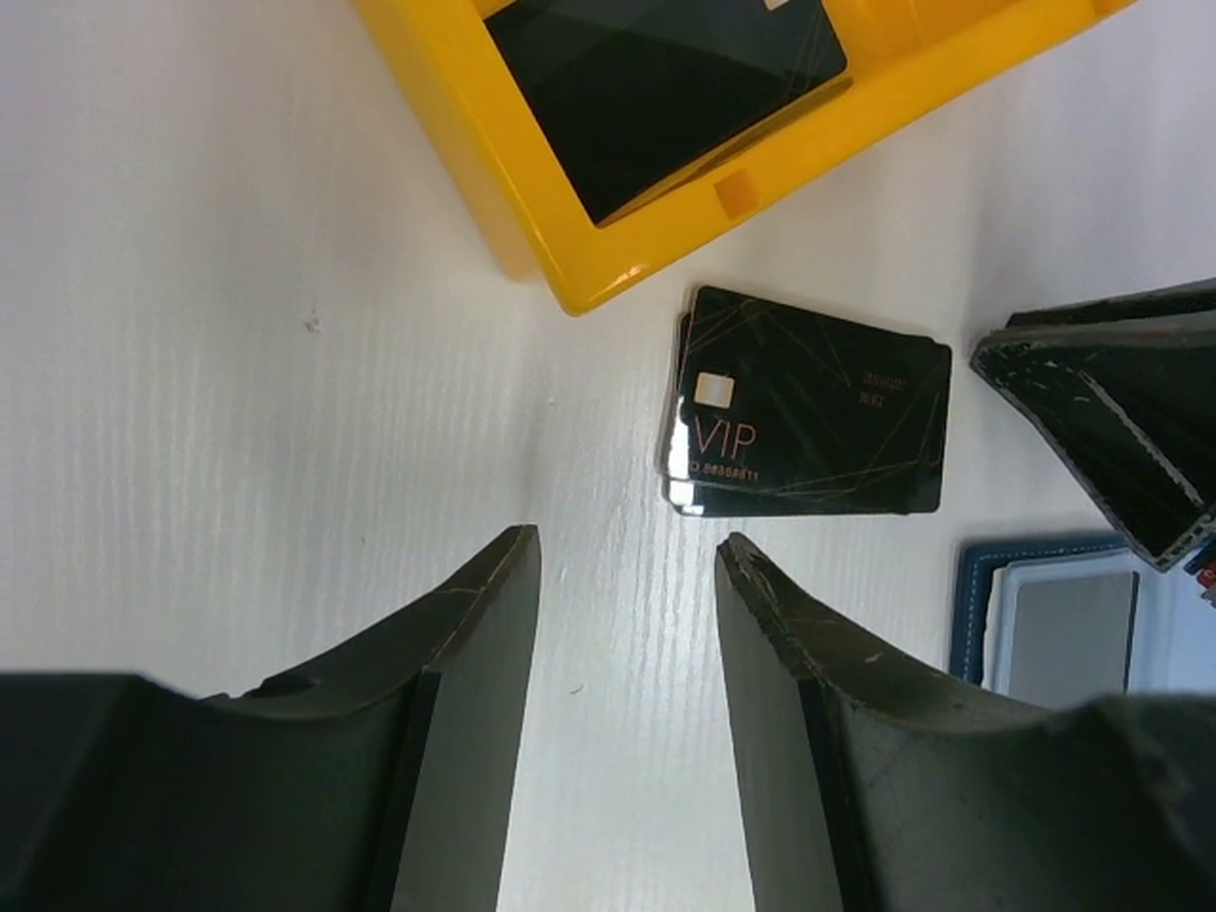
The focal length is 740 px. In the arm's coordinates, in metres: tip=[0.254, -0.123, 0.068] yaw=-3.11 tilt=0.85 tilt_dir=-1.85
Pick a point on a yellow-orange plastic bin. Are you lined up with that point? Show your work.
Yellow-orange plastic bin: pixel (458, 71)
Spot straight below the gripper: (559, 514)
Offset right in the picture ≈ -0.033 m
Offset up in the picture ≈ 0.079 m
Picture right, in the arm's axes = (cos(yaw), sin(yaw)) = (cos(-3.11), sin(-3.11)) = (-1.000, -0.032)
Picture up, in the arm's axes = (-sin(yaw), cos(yaw)) = (0.032, -1.000)
Move = offset right × picture right + offset up × picture up = -0.033 × (-1.000, -0.032) + 0.079 × (0.032, -1.000) = (0.036, -0.078) m
Goal = tip + move = (0.254, -0.123) + (0.036, -0.078) = (0.290, -0.201) m
Length of the move = √(0.036² + (-0.078)²) = 0.086 m
Lined up (within 0.02 m)? 0.086 ≥ 0.02, so no
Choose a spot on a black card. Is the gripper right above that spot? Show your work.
Black card: pixel (812, 409)
Spot straight below the gripper: (559, 514)
Offset right in the picture ≈ 0.076 m
Offset up in the picture ≈ 0.028 m
Picture right, in the arm's axes = (cos(yaw), sin(yaw)) = (cos(-3.11), sin(-3.11)) = (-1.000, -0.032)
Picture up, in the arm's axes = (-sin(yaw), cos(yaw)) = (0.032, -1.000)
Move = offset right × picture right + offset up × picture up = 0.076 × (-1.000, -0.032) + 0.028 × (0.032, -1.000) = (-0.075, -0.030) m
Goal = tip + move = (0.254, -0.123) + (-0.075, -0.030) = (0.179, -0.153) m
Length of the move = √((-0.075)² + (-0.030)²) = 0.081 m
Lined up (within 0.02 m)? 0.081 ≥ 0.02, so no
